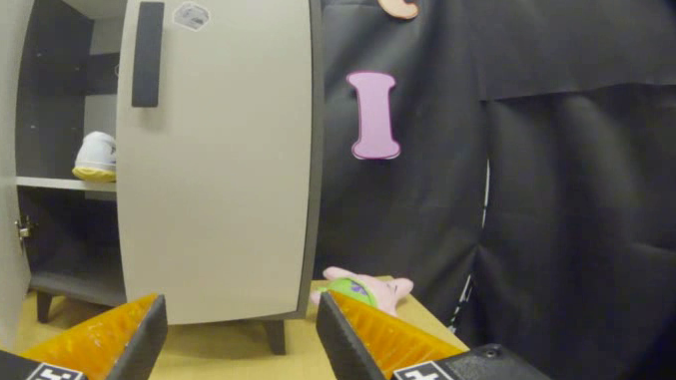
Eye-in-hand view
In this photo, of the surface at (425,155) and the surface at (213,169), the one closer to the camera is the surface at (213,169).
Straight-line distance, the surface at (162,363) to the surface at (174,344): 61 millimeters.
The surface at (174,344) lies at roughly 453 millimeters from the camera.
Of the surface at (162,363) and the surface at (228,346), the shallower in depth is the surface at (162,363).
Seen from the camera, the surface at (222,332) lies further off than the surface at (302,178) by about 104 millimeters.
